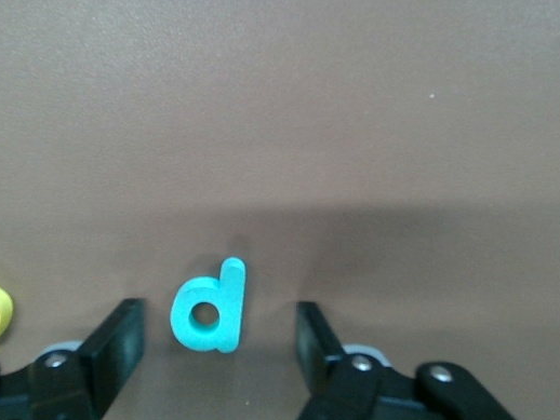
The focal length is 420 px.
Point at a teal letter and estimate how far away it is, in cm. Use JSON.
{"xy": [224, 293], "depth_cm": 14.3}
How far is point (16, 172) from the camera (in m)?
0.15
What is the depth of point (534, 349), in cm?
14.9
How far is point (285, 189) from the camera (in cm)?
14.5
